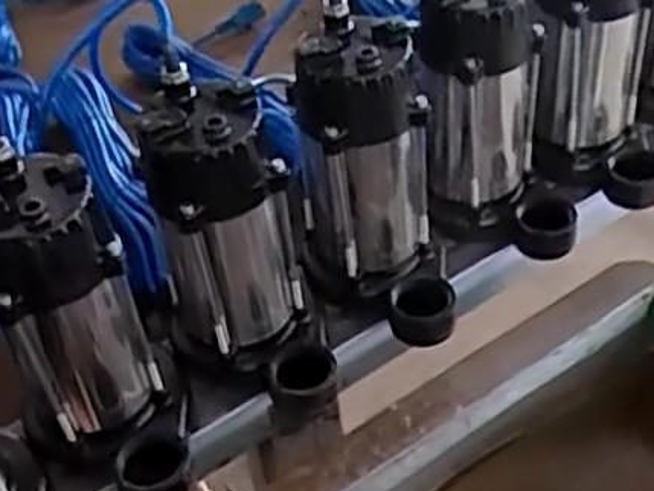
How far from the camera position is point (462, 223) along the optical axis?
0.903 m

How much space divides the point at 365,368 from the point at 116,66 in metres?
0.518

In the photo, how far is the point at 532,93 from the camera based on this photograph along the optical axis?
0.902m

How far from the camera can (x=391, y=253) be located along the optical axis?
2.782ft

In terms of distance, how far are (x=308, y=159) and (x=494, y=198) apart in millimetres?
207

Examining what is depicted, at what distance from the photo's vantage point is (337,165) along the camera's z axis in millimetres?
763

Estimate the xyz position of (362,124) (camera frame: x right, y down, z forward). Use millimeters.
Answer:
(26, -90, 734)

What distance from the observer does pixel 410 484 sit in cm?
78.1

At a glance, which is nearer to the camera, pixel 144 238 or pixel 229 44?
pixel 144 238

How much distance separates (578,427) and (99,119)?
1.858 ft

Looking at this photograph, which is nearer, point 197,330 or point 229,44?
point 197,330

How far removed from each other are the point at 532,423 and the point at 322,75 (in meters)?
0.350

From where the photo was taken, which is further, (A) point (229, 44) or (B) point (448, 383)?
(A) point (229, 44)

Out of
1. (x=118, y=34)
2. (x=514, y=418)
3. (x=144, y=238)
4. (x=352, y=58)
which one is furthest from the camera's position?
(x=118, y=34)

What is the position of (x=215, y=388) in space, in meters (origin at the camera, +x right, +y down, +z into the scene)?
(-0.091, 0.117, 0.813)

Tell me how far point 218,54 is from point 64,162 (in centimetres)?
58.3

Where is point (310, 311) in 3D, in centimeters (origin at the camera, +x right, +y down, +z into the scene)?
(-1.4, 5.6, 83.1)

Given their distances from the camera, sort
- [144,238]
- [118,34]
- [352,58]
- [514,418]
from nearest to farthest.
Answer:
1. [352,58]
2. [514,418]
3. [144,238]
4. [118,34]

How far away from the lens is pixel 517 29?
0.789 metres

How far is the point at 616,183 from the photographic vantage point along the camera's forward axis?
0.920 meters

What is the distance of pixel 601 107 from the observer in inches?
37.11

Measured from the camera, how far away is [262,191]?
70.9 cm

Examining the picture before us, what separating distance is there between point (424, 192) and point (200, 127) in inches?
8.40
